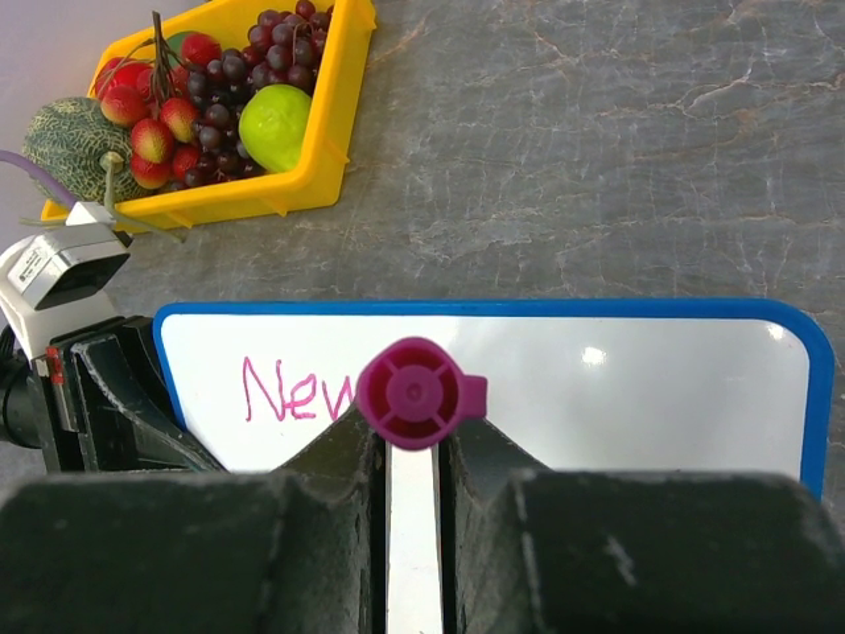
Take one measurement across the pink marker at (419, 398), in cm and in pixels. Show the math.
Physical size: about 1.6 cm
Edge pixels: (391, 441), (449, 355)
Size in pixels = sqrt((449 - 391)^2 + (441 - 355)^2) = 104 px
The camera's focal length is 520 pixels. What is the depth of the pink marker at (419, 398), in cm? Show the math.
Depth = focal length * physical size / size in pixels = 520 * 1.6 / 104 = 8.0 cm
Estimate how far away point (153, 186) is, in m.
0.52
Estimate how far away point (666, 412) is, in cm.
17.5
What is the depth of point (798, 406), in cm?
15.7
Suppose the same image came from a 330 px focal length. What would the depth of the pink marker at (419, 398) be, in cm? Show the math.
Depth = focal length * physical size / size in pixels = 330 * 1.6 / 104 = 5.1 cm
